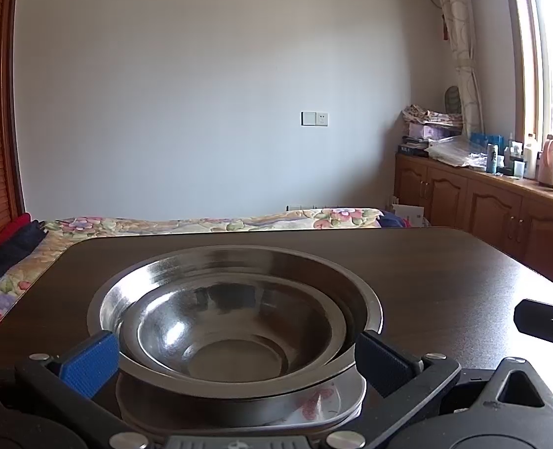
### How far does the camera sit from the nested steel bowls at (x=236, y=331)? Answer in a sentence. (Use "unknown" if it's out of view.)
The camera is separated from the nested steel bowls at (x=236, y=331) by 0.26 meters.

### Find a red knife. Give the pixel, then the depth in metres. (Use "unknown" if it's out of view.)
unknown

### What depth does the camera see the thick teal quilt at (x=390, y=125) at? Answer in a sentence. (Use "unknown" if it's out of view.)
unknown

